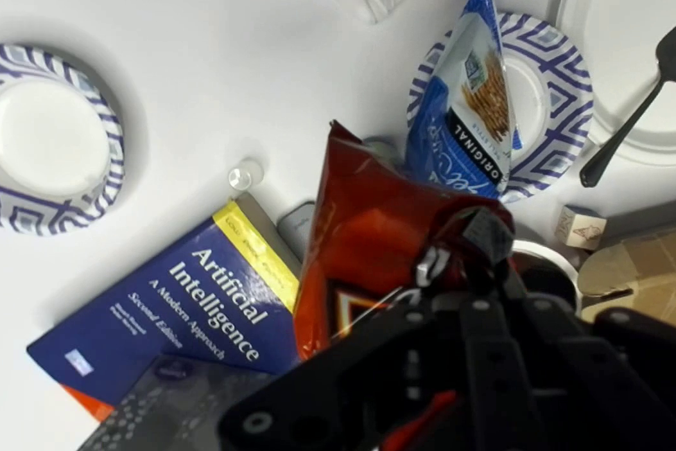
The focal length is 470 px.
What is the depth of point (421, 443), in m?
0.084
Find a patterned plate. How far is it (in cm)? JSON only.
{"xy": [49, 114], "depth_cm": 40.1}
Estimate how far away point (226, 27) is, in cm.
38.9
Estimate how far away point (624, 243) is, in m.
0.387
